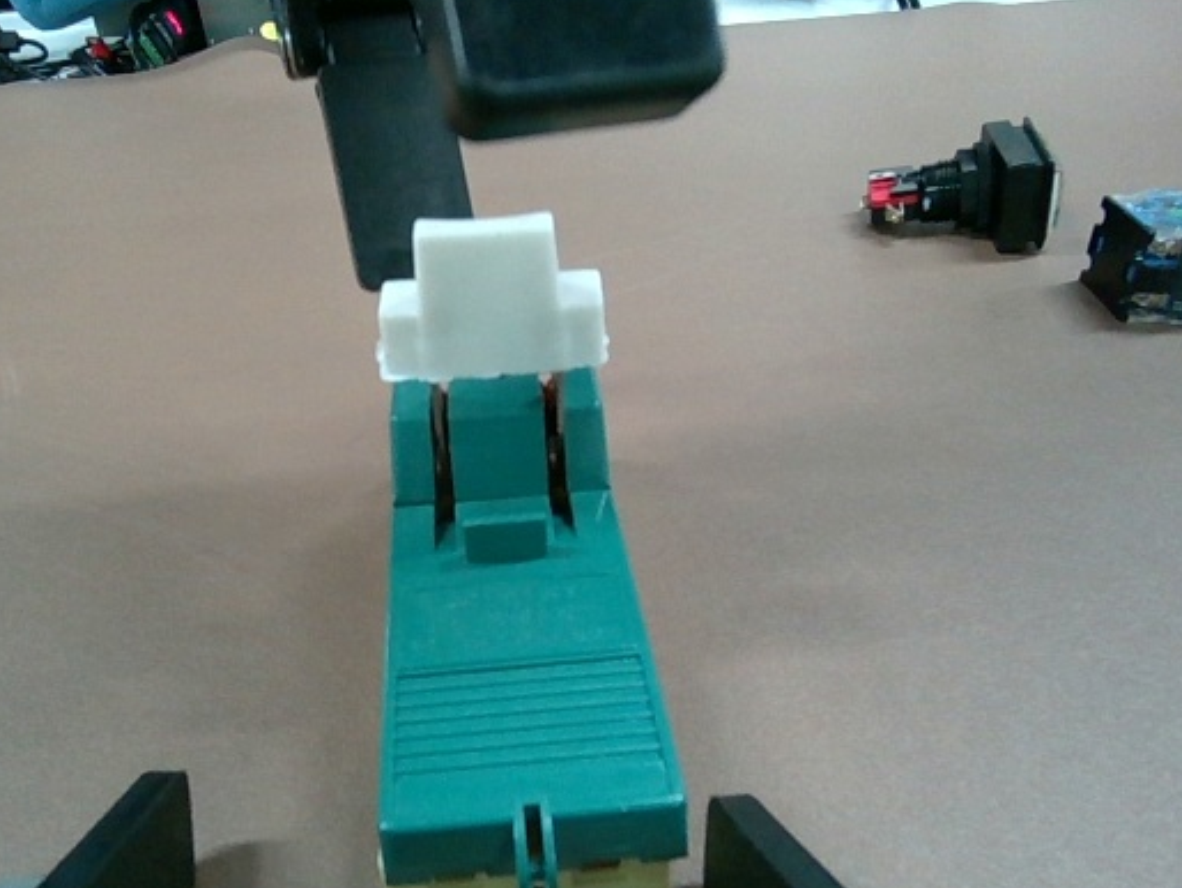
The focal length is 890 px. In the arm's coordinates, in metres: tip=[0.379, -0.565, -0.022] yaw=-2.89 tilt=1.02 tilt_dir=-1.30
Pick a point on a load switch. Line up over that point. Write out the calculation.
Load switch: at (520, 642)
Going straight down, the gripper lands at: (459, 827)
Offset right in the image ≈ 0.014 m
Offset up in the image ≈ 0.006 m
Image right, in the arm's axes = (cos(yaw), sin(yaw)) = (cos(-2.89), sin(-2.89)) = (-0.969, -0.249)
Image up, in the arm's axes = (-sin(yaw), cos(yaw)) = (0.249, -0.969)
Move = offset right * image right + offset up * image up = 0.014 * (-0.969, -0.249) + 0.006 * (0.249, -0.969) = (-0.012, -0.009) m
New position = tip + move = (0.379, -0.565) + (-0.012, -0.009) = (0.367, -0.574) m
Distance to move = sqrt((-0.012)^2 + (-0.009)^2) = 0.015 m
Lined up before moving (within 0.02 m)? 0.015 < 0.02, so yes
